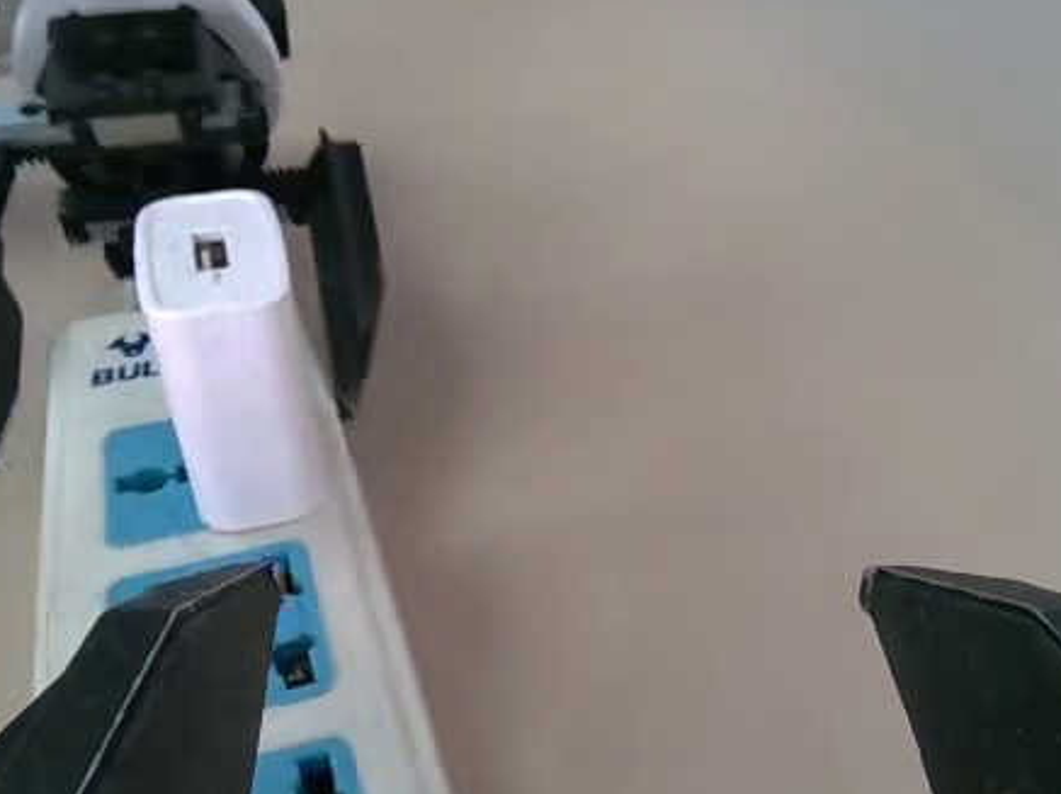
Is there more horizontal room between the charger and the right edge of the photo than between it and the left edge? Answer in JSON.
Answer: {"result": "yes"}
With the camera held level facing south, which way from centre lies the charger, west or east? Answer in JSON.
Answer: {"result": "east"}
